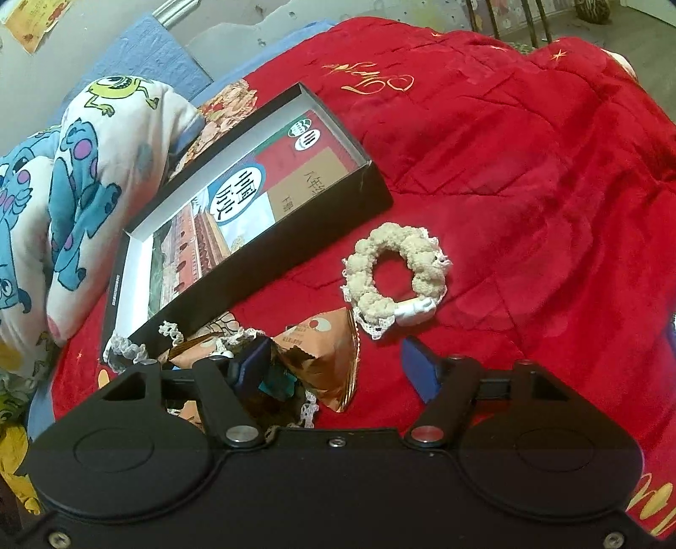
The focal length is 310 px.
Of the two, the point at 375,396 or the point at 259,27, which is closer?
the point at 375,396

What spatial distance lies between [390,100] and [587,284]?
246 millimetres

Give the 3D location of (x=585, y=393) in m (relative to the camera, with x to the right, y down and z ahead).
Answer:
(0.114, 0.059, 0.101)

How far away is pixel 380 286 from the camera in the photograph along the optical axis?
0.602ft

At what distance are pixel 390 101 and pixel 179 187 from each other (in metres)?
0.28

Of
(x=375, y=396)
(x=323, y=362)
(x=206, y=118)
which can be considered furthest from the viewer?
(x=206, y=118)

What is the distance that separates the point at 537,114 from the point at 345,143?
16.4cm

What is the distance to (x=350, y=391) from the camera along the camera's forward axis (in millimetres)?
154

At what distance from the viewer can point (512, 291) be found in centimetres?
14.3

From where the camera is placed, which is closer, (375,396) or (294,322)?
(375,396)

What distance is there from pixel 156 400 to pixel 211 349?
11.4 cm

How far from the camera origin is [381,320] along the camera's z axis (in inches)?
6.42

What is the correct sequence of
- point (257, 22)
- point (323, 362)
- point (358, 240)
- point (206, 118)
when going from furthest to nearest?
1. point (257, 22)
2. point (206, 118)
3. point (358, 240)
4. point (323, 362)

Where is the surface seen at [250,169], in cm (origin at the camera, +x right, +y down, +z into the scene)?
(-9.6, -10.7, 33.1)

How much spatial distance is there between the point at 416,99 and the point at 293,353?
0.25m

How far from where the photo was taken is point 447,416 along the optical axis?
0.06m

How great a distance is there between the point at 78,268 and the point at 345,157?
1.440ft

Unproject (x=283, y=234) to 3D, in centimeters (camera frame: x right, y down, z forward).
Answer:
(-3.5, -2.1, 20.8)

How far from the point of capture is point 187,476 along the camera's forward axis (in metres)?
0.04

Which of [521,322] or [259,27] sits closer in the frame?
[521,322]

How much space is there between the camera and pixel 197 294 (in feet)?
0.73

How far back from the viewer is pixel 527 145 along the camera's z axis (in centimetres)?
17.2

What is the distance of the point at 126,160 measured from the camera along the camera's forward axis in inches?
14.97
